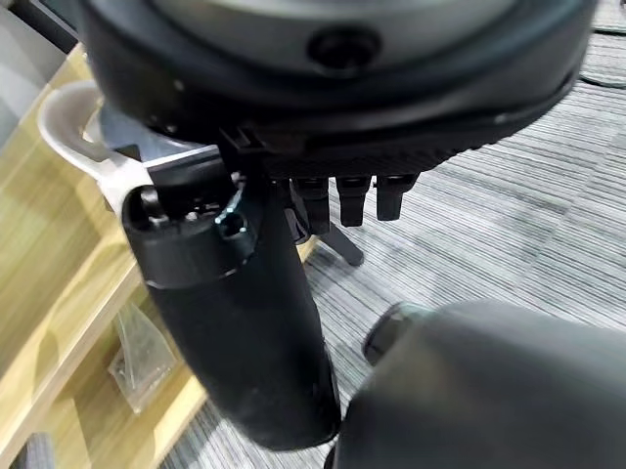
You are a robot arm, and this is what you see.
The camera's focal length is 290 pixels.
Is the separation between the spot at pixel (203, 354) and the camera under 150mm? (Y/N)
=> Y.
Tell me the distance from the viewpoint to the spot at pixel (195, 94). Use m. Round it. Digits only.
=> 0.05
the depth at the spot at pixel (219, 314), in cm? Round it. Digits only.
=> 7
